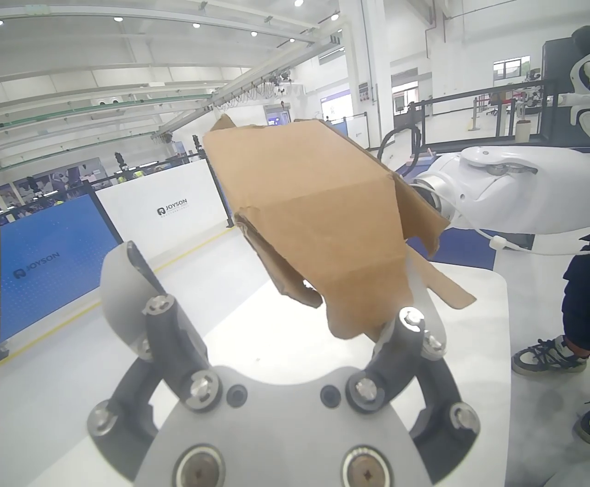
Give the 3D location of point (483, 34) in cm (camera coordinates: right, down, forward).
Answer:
(462.4, -491.1, 450.0)

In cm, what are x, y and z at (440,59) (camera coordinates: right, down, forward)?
(405.5, -483.7, 536.7)

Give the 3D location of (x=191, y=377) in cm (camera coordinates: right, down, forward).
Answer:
(-2.8, 4.0, 6.4)

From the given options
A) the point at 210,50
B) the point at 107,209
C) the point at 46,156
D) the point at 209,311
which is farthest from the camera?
the point at 210,50

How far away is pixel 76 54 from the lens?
3554 mm

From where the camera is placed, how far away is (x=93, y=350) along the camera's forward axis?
1748 mm

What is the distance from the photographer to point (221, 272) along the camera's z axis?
2419 mm

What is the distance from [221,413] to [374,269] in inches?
2.76

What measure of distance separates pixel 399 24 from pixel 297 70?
2.976 meters

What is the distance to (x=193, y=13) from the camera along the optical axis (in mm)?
3665

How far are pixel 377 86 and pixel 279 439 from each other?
21.325 ft

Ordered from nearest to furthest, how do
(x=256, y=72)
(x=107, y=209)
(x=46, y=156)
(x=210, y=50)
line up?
(x=107, y=209)
(x=46, y=156)
(x=210, y=50)
(x=256, y=72)

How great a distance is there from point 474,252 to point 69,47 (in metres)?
6.335

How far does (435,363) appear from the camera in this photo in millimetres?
75

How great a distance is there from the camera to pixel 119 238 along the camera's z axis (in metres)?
2.571

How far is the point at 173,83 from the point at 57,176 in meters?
3.439

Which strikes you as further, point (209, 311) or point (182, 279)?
point (182, 279)

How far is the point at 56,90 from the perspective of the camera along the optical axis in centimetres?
385.6

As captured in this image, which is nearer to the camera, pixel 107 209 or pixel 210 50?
pixel 107 209

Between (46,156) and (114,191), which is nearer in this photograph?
(114,191)

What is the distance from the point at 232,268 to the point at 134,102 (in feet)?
18.176

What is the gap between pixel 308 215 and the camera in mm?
86

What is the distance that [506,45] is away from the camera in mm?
4298
